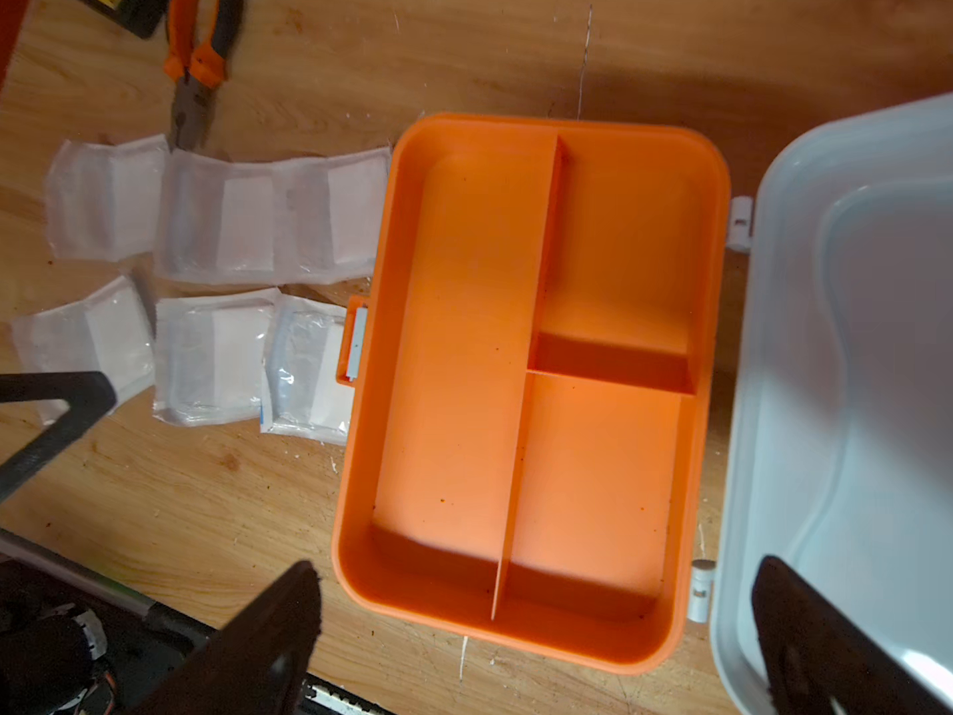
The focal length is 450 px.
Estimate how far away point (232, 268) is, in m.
0.37
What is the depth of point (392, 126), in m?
0.37
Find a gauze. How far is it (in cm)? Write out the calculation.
Location: (218, 354)
Edge pixels: (154, 356), (263, 357)
Span in the image = √((263 - 154)² + (357 - 356)²) = 109 px
Real span ≈ 8.9 cm
Distance from the camera = focal length × real span / span in the image = 450 × 8.9 / 109 = 36.7 cm
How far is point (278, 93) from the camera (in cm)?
38.4
